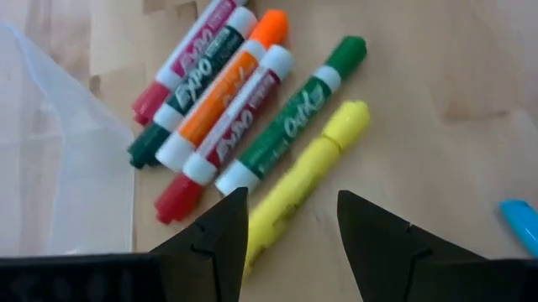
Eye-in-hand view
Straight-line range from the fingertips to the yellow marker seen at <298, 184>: 1.1 in.
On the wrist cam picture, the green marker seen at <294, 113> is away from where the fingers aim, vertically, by 1.0 in up.
